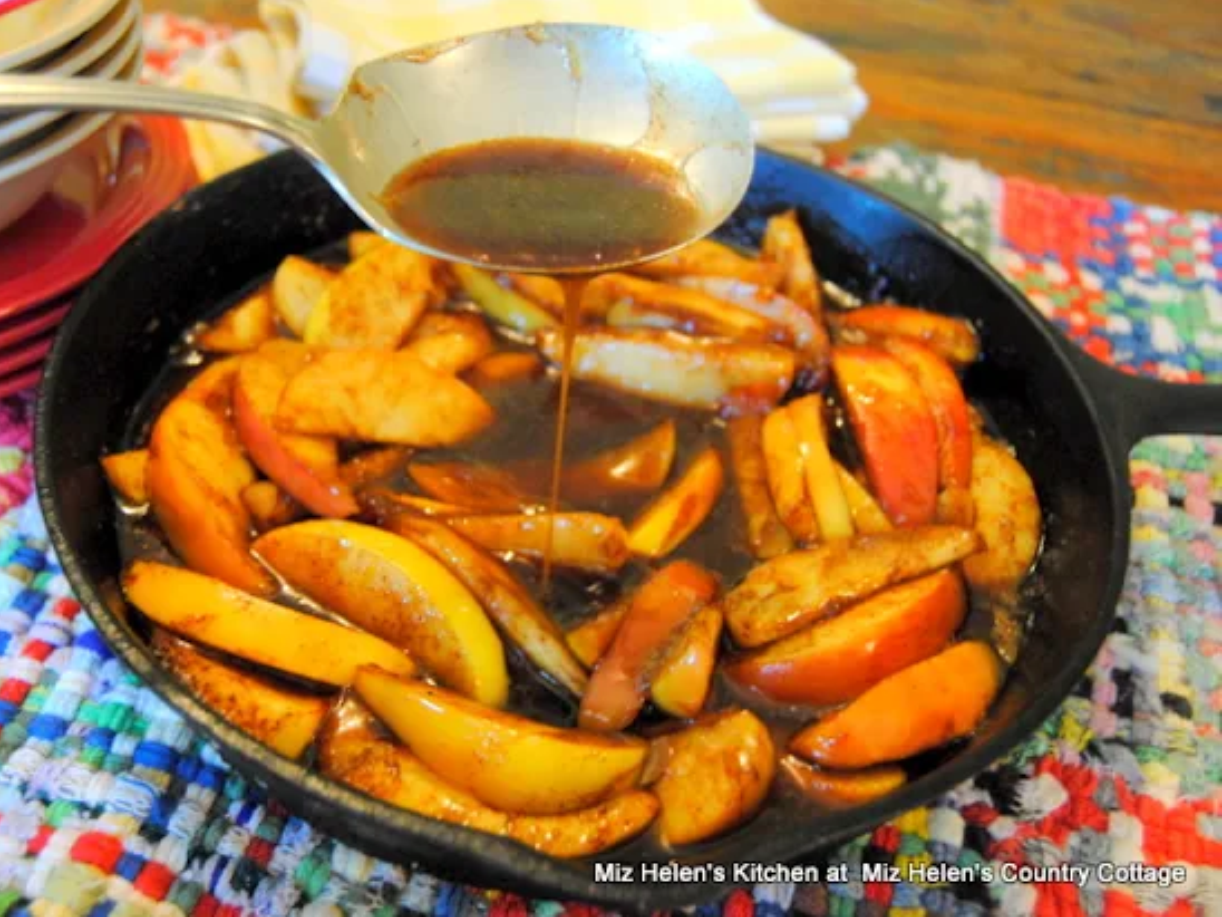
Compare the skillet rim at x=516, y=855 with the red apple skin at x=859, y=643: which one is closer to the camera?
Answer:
The skillet rim is in front.
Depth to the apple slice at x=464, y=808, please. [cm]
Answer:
That's 36.2 centimeters.
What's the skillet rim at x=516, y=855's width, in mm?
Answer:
Maybe 217 millimeters.
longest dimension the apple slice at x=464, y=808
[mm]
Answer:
close to 77 millimeters
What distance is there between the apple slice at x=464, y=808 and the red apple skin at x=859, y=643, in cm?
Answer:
Around 11.0 centimeters.
